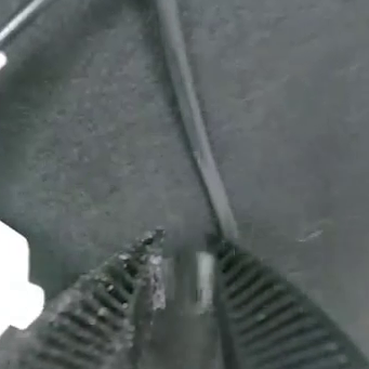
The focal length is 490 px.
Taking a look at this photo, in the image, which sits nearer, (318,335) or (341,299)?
(318,335)

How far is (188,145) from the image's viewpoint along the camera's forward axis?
14.3 cm

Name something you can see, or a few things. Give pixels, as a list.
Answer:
- thin black cable (184,111)

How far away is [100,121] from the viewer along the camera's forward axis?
0.133 meters

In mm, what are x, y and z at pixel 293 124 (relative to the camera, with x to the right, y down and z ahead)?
(34, -19, 150)

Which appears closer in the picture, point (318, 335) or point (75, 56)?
point (318, 335)

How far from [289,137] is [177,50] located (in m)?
0.045

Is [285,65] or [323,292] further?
[323,292]

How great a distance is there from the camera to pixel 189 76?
0.444ft

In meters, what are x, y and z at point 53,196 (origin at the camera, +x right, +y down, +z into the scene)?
(-0.036, 0.003, 0.137)

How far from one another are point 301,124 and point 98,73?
0.209ft

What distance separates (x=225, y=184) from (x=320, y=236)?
43mm

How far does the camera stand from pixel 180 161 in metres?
0.144

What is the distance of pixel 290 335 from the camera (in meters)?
0.092

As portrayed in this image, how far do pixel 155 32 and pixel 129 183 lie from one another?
0.043 meters

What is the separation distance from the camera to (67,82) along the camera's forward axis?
0.127 m

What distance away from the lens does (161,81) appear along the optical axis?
13.4cm

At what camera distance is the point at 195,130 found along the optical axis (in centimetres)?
14.1
